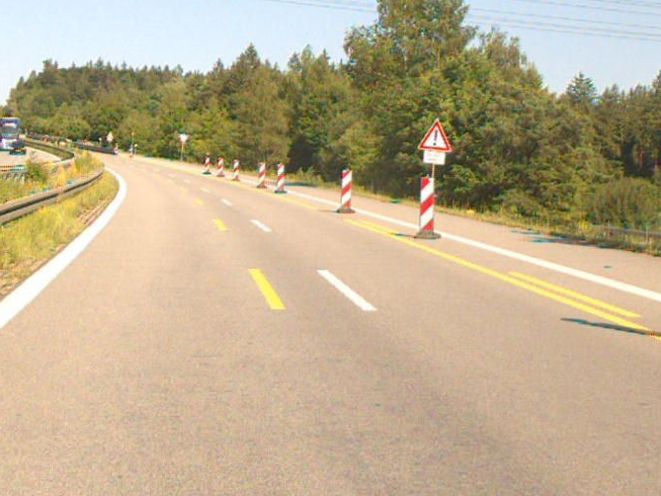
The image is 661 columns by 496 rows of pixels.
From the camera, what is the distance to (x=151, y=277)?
64.1 feet

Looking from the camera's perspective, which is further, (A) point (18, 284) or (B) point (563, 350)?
(A) point (18, 284)

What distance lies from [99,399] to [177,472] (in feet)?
7.36

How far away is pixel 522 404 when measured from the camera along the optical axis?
10.1m

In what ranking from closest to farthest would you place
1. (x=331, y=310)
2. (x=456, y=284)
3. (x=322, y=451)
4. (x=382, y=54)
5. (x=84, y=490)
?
(x=84, y=490)
(x=322, y=451)
(x=331, y=310)
(x=456, y=284)
(x=382, y=54)

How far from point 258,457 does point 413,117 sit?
6241 cm

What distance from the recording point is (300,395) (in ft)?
33.5

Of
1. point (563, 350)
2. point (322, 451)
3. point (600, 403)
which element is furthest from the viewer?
point (563, 350)

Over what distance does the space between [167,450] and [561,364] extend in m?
4.58

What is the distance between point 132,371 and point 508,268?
1157cm

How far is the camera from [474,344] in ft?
43.5

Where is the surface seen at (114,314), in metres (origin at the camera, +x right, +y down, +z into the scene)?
(-2.07, 0.61, 15.15)

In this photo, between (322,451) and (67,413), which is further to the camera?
(67,413)

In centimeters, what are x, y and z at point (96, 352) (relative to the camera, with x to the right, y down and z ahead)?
(-179, 76, 1218)

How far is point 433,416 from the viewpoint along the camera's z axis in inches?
375

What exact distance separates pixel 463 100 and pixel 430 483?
56.3m

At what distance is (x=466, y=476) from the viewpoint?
7748 mm

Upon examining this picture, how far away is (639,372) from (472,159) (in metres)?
51.2

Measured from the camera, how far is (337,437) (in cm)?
872

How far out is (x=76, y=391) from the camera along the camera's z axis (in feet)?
33.2

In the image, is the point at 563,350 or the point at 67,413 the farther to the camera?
the point at 563,350

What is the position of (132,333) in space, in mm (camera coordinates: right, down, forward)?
(-1692, 699, 13625)

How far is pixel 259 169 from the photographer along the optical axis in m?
77.9
